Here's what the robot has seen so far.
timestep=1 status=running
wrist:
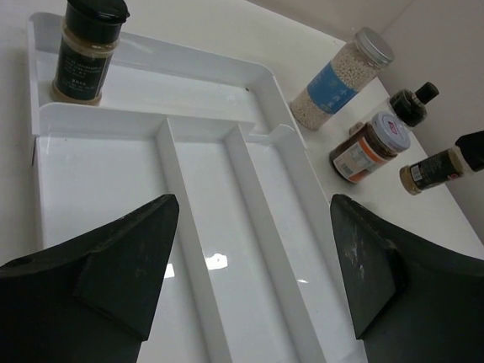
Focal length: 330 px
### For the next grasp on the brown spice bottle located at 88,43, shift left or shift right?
Left.

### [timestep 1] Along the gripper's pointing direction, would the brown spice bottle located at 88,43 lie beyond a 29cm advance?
No.

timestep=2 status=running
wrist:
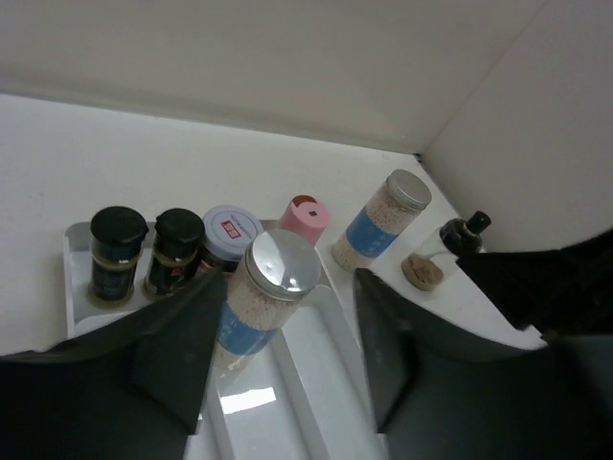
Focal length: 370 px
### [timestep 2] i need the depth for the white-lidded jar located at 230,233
34.7cm.

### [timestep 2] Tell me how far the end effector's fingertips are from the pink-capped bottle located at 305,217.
24.1cm.

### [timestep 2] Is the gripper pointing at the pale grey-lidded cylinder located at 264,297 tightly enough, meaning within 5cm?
No.

